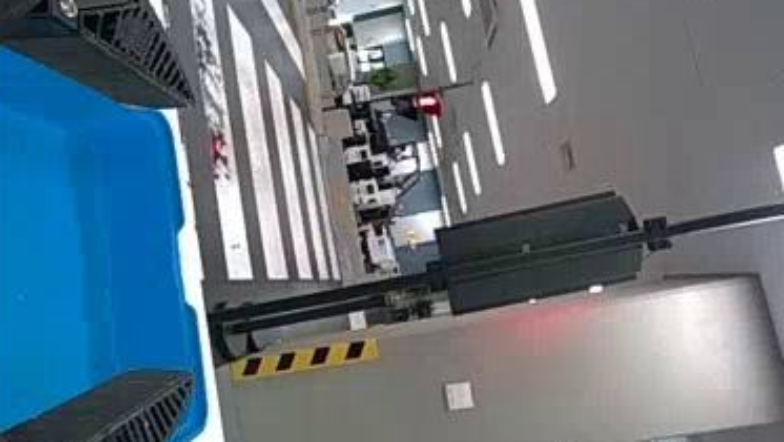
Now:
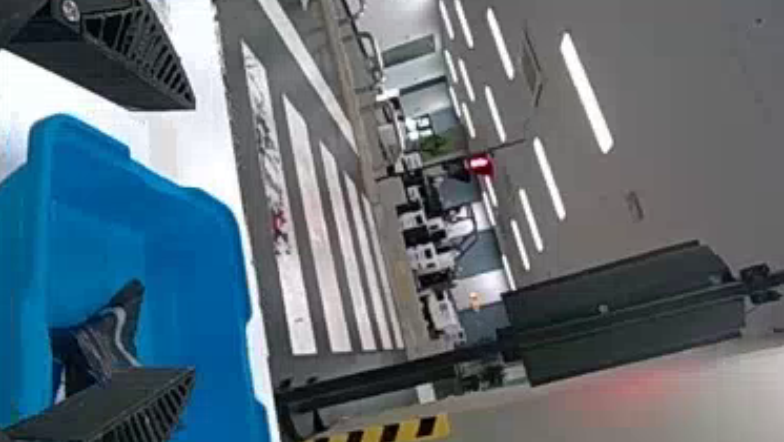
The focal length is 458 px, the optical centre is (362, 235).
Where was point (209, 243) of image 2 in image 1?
[140, 148]
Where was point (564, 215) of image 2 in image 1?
[503, 161]
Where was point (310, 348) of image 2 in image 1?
[246, 274]
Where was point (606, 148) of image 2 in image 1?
[550, 97]
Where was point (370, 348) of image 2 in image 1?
[307, 277]
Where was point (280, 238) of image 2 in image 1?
[219, 162]
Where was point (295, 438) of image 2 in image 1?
[228, 358]
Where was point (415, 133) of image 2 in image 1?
[366, 65]
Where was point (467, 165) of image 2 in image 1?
[416, 102]
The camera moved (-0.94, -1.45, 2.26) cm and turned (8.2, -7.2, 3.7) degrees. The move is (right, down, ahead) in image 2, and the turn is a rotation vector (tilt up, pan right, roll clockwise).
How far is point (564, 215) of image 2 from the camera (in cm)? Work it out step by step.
Match in image 1: (503, 161)
Lens distortion: small
Without the rotation = (503, 161) rotated by (-8.2, 7.2, -3.7) degrees = (563, 214)
Disparity in x = 563 - 564 = -1 px, too small to triangulate
Depth by eye: about 640.8 cm
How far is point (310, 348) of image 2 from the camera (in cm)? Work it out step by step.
Match in image 1: (246, 274)
Lens distortion: small
Without the rotation = (246, 274) rotated by (-8.2, 7.2, -3.7) degrees = (309, 345)
Disparity in y = 345 - 348 = -3 px, too small to triangulate
Depth by eye: about 294.0 cm
